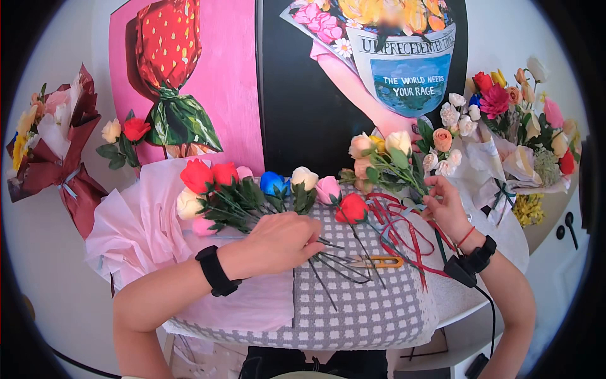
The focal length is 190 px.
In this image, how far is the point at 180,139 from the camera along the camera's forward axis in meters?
0.404

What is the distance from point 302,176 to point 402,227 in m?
0.228

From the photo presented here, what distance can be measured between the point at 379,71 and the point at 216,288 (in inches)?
17.04

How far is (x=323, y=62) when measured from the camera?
0.311 meters

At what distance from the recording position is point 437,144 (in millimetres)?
300

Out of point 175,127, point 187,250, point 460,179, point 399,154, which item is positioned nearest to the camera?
point 187,250

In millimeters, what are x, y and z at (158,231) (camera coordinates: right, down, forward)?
(-229, 74, 249)

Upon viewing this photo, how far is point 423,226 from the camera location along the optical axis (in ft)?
1.133

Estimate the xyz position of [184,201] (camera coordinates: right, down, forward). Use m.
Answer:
(-0.193, 0.027, 0.287)

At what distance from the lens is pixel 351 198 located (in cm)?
34.8

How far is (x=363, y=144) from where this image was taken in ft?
1.054

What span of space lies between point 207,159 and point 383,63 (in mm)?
448

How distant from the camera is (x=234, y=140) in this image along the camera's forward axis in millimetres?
413

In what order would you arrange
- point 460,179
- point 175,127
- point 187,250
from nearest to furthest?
point 187,250 → point 175,127 → point 460,179

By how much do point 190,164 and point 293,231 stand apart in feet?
0.648

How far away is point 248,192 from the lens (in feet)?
1.000

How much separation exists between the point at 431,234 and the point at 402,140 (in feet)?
0.674

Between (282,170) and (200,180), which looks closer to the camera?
(200,180)

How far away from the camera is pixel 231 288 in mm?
186

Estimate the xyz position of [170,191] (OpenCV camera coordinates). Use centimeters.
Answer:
(-26.0, 1.3, 33.0)

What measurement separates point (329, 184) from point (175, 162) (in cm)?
36.9

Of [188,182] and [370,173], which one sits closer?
[188,182]
